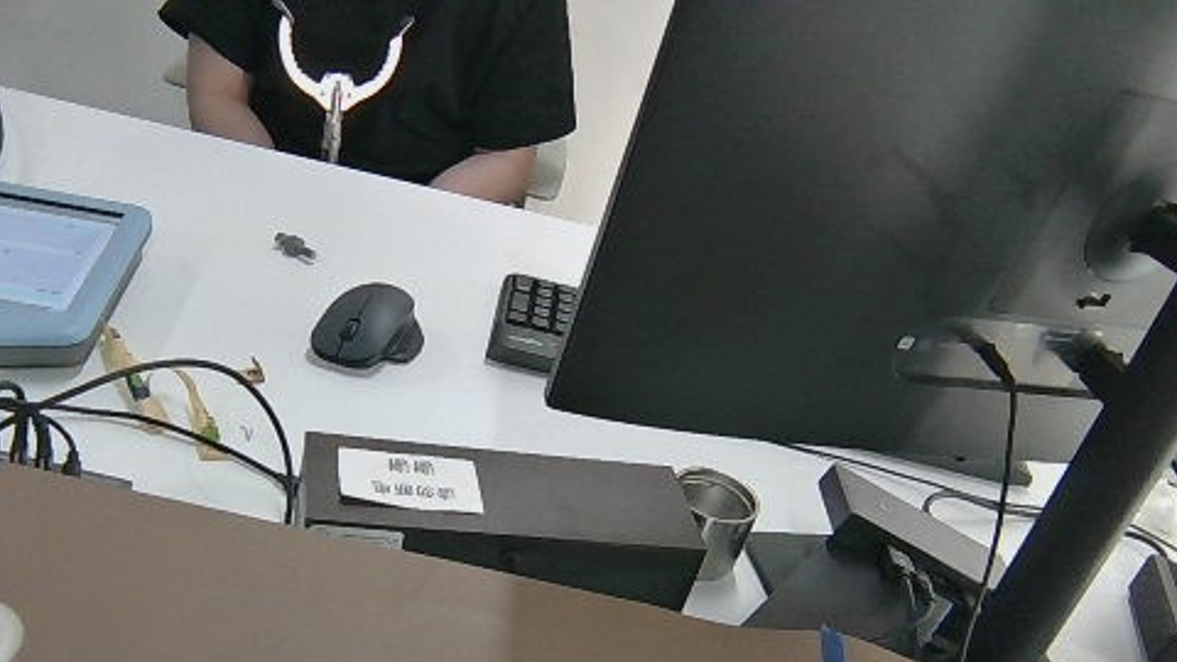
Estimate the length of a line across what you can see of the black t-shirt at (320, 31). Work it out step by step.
Physical size: about 51.4 cm
Edge pixels: (177, 31), (567, 31)
Apparent size = 567 - 177 = 390 px
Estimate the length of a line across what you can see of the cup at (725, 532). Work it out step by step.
Physical size: about 6.6 cm
Edge pixels: (713, 469), (733, 570)
Apparent size = sqrt((733 - 713)^2 + (570 - 469)^2) = 103 px
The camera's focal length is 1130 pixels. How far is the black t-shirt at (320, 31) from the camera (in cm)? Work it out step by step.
Depth = focal length * physical size / apparent size = 1130 * 51.4 / 390 = 148.9 cm
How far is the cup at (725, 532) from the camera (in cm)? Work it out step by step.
Depth = focal length * physical size / apparent size = 1130 * 6.6 / 103 = 72.4 cm
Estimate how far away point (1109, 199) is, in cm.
54.5
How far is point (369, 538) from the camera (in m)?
0.60
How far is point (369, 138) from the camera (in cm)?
152.1
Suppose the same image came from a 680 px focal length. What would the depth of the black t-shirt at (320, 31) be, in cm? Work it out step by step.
Depth = focal length * physical size / apparent size = 680 * 51.4 / 390 = 89.6 cm
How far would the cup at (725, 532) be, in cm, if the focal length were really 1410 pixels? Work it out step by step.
Depth = focal length * physical size / apparent size = 1410 * 6.6 / 103 = 90.3 cm
